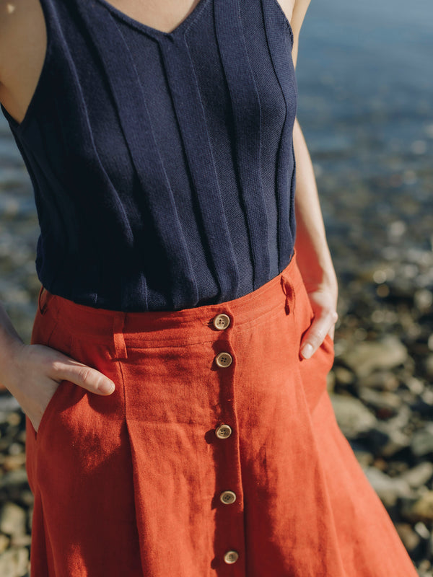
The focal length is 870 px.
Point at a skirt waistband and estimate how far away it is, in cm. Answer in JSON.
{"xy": [170, 319], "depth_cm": 97.1}
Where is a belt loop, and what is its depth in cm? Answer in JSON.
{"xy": [119, 335], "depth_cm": 96.6}
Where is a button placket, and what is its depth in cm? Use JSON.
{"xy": [221, 435], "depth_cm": 100.4}
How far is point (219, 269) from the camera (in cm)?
97.6
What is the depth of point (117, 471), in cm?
98.4
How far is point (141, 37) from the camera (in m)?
0.89
